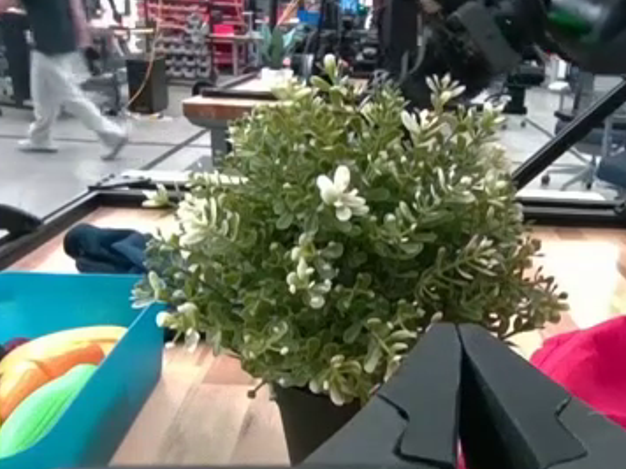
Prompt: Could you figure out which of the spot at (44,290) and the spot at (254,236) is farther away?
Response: That would be the spot at (44,290).

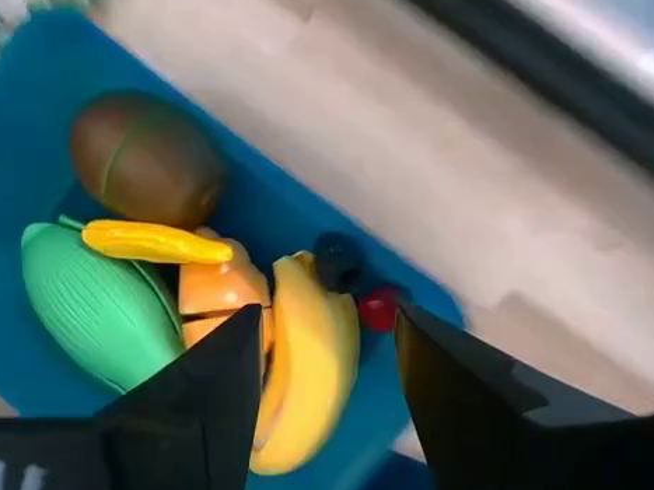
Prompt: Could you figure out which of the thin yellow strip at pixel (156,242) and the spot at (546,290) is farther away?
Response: That would be the spot at (546,290).

